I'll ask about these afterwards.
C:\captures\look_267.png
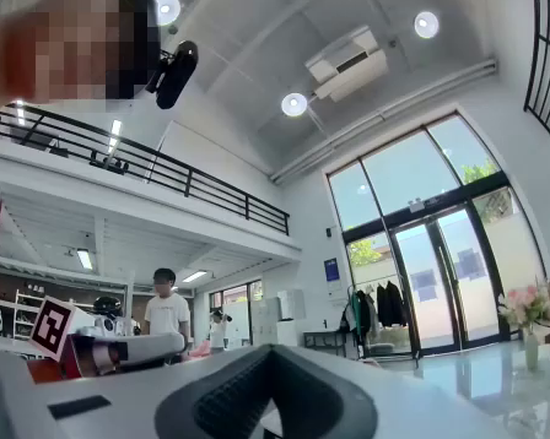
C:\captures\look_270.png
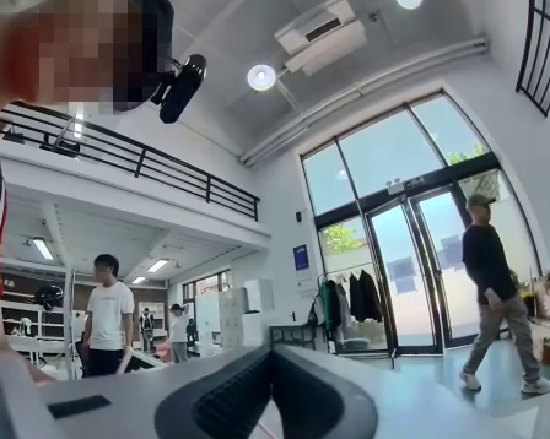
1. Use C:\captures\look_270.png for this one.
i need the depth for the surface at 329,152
Maybe 400 cm.
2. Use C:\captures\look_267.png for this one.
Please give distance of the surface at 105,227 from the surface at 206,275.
Approximately 255 cm.
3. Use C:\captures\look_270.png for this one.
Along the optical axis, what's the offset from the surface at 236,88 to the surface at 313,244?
I'd say -66 cm.
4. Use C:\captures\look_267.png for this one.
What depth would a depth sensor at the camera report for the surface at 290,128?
486 cm, roughly.
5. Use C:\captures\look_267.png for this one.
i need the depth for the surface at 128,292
165 cm or so.
